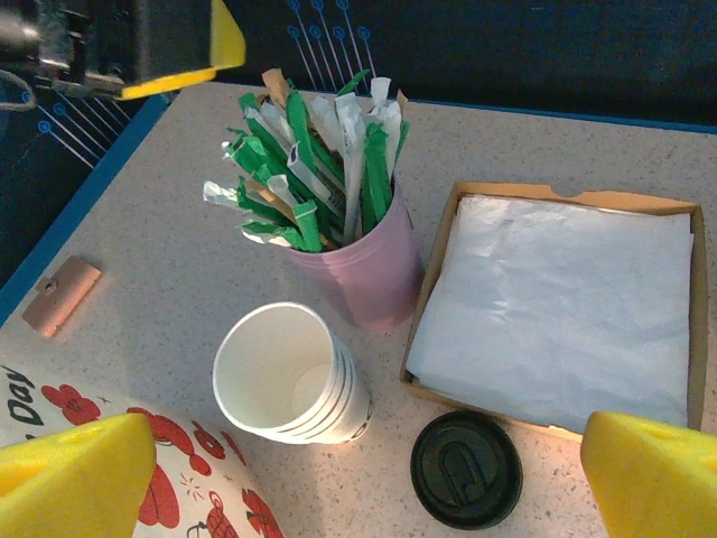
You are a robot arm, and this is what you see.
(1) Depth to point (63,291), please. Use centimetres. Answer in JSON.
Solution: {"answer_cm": 58.3}
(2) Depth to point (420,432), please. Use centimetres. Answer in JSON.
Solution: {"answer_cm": 39.6}
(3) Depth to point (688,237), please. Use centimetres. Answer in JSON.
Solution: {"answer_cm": 36.8}
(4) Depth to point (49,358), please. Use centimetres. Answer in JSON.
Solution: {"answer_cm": 55.9}
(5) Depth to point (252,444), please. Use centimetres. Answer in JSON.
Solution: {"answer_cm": 43.3}
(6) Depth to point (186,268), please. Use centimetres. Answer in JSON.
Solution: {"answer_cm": 56.5}
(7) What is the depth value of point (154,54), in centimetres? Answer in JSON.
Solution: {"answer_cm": 20.2}
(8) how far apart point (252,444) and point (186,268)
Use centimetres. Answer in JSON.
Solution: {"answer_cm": 24.9}
